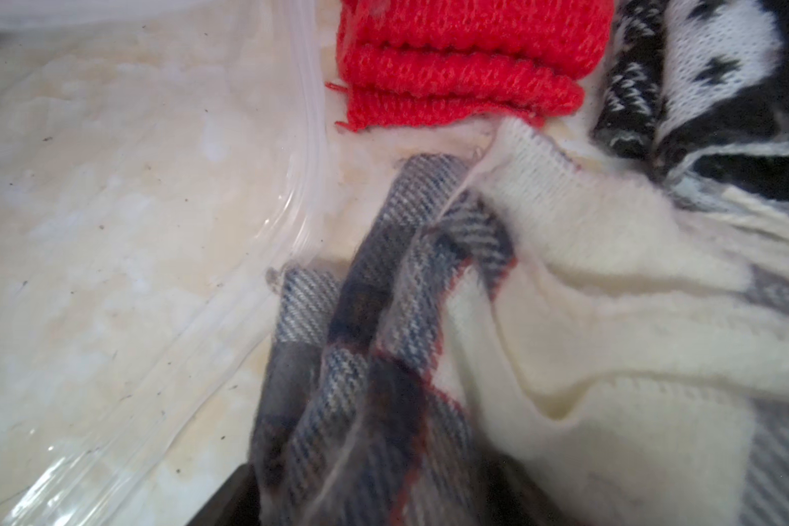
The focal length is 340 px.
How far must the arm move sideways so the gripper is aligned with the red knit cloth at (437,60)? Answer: 0.028 m to the right
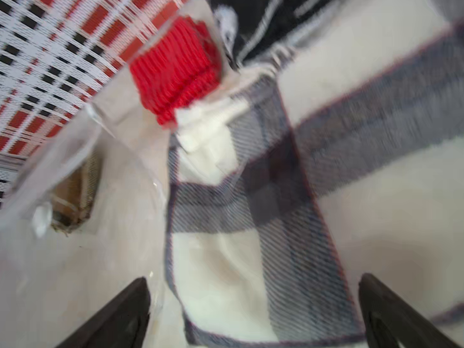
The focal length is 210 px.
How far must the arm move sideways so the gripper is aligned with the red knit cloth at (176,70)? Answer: 0.102 m to the left
